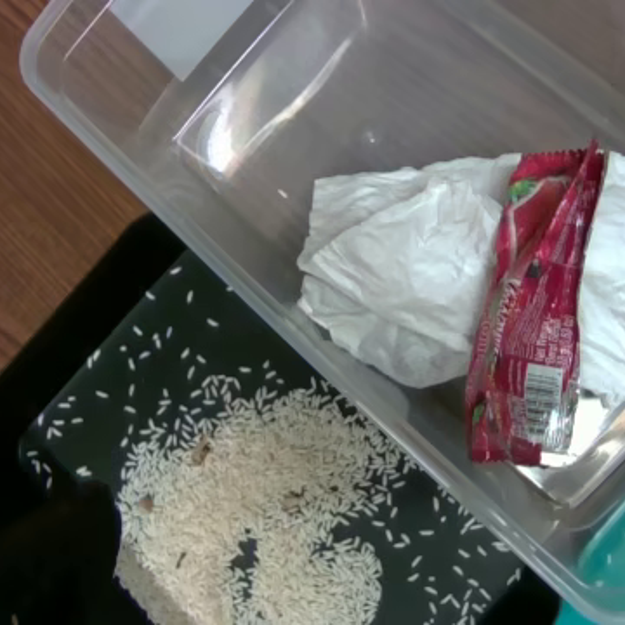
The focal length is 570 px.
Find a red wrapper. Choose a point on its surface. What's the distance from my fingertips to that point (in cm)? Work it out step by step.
Where the fingertips would meet: pixel (384, 513), depth ≈ 9.5 cm
Red wrapper: pixel (521, 375), depth ≈ 24.0 cm
Ahead = object depth − fingertip depth = 24.0 − 9.5 = 14.5 cm
Right of the fingertips ≈ 5.7 cm
Down from the fingertips ≈ -0.7 cm
Straight-line distance = √(ahead² + right² + down²) = √(14.5² + 5.7² + (-0.7)²) = 15.6 cm
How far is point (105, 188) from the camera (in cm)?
32.8
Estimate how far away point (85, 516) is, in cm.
8.5
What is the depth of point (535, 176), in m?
0.237
